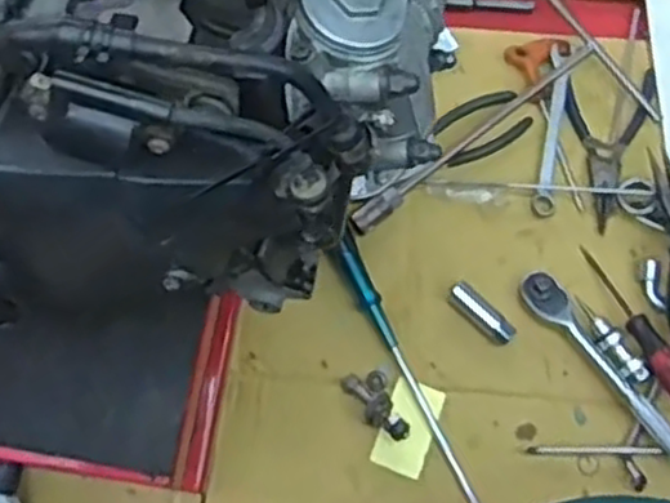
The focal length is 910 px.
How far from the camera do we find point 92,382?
0.612 metres

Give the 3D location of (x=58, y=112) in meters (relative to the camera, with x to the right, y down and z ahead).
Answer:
(-0.120, -0.061, 0.388)

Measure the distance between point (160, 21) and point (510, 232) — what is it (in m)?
0.479

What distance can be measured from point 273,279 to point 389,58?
0.224 metres

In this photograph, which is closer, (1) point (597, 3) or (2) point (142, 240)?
(2) point (142, 240)

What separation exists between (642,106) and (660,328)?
8.32 inches

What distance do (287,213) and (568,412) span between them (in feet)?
1.368

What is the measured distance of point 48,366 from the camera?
2.030 feet

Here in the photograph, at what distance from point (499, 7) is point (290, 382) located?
0.422m

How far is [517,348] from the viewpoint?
0.811 metres

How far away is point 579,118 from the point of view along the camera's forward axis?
86.4 cm

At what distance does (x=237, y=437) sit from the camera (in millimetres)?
785

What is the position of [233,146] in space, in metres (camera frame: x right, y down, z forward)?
(-0.049, -0.052, 0.438)

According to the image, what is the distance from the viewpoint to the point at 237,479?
0.773 m

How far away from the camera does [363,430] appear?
0.788 meters

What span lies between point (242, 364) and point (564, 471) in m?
0.281

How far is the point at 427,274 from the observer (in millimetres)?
831

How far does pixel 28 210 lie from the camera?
432 mm

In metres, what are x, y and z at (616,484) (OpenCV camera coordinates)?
(0.228, 0.183, 0.771)
